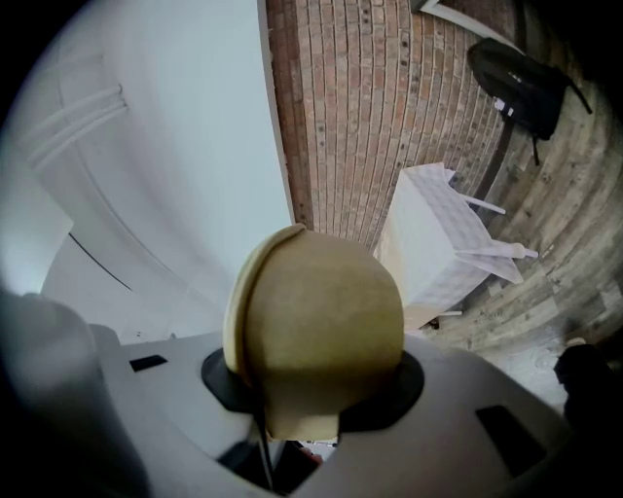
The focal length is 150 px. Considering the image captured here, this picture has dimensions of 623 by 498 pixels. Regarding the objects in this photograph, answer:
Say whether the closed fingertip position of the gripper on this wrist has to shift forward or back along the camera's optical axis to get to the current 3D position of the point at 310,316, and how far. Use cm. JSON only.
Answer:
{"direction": "back", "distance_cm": 4.6}

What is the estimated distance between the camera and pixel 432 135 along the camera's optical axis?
0.56m

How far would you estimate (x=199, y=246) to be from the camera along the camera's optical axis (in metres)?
1.67

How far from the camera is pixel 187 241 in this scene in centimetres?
163.3

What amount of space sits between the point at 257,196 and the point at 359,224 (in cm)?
80.6

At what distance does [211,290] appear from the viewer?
222.6 cm

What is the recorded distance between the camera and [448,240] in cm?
31.8

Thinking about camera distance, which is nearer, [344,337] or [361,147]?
[344,337]

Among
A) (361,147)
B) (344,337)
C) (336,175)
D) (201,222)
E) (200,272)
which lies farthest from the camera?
(200,272)

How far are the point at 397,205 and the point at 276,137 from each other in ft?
2.48

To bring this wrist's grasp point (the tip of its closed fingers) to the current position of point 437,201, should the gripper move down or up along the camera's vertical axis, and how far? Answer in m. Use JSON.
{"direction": "up", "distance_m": 0.230}

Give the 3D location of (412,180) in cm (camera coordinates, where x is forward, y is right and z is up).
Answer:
(57.2, 45.7, 31.6)

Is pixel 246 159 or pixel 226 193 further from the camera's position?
pixel 226 193

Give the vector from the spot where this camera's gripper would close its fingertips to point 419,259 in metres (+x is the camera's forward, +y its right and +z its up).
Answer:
(0.366, 0.395, 0.013)

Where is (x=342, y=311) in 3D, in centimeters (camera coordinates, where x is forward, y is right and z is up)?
(6.3, 1.3, -2.9)

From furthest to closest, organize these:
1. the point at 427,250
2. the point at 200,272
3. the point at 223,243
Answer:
the point at 200,272 → the point at 223,243 → the point at 427,250

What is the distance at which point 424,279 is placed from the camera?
0.42 metres

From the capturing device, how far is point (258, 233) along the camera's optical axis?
126.3 centimetres

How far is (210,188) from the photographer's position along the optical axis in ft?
3.08

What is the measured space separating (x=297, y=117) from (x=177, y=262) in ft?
7.12

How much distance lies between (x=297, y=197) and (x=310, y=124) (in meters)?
0.52

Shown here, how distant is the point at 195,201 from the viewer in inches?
41.62

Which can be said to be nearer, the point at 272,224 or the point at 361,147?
the point at 361,147

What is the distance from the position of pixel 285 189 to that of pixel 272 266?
3.112ft

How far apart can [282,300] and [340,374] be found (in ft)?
0.14

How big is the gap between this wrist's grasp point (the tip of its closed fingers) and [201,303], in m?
2.78

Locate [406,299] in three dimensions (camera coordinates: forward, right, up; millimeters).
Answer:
(523, 377, -206)
